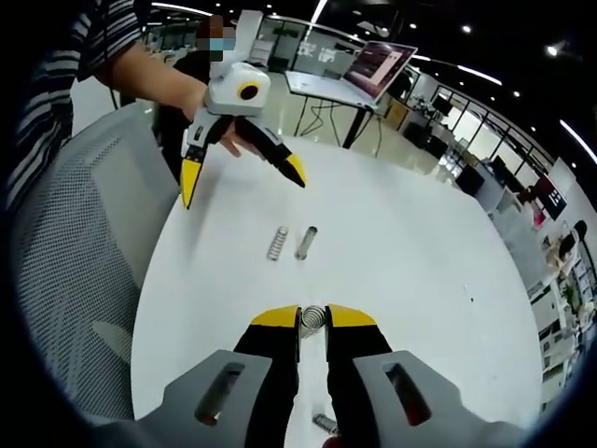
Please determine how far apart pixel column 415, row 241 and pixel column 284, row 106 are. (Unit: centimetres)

304.6 centimetres

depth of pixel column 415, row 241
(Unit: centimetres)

37.0 centimetres

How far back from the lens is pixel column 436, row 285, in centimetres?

30.3 centimetres

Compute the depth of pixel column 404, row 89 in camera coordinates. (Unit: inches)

132.7 inches

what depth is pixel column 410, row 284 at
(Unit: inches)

11.4 inches

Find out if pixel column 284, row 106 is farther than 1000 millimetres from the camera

Yes

